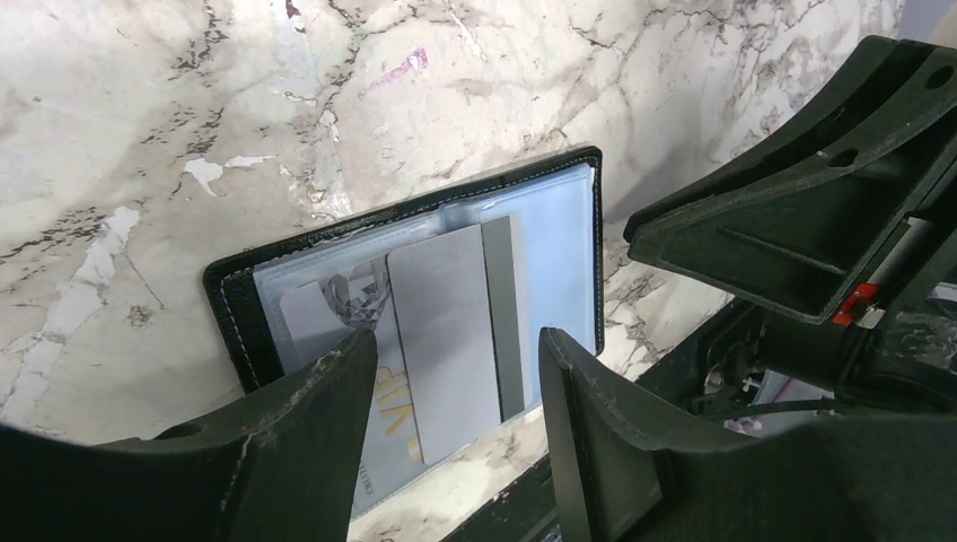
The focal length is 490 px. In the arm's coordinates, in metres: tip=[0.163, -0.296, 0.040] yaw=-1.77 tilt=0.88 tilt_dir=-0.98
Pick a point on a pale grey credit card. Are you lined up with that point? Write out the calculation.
Pale grey credit card: pixel (437, 268)
Going straight down, the gripper lands at: (419, 318)
Gap right in the image: about 0.007 m
Gap up in the image: about 0.016 m
Image right, in the arm's axes = (cos(yaw), sin(yaw)) = (cos(-1.77), sin(-1.77)) = (-0.198, -0.980)
Image up, in the arm's axes = (-sin(yaw), cos(yaw)) = (0.980, -0.198)
Move = gap right * image right + gap up * image up = 0.007 * (-0.198, -0.980) + 0.016 * (0.980, -0.198) = (0.014, -0.010) m
Goal = tip + move = (0.163, -0.296) + (0.014, -0.010) = (0.177, -0.306) m
Distance to move = sqrt(0.014^2 + (-0.010)^2) = 0.017 m
Lined up (within 0.02 m)? 0.017 < 0.02, so yes
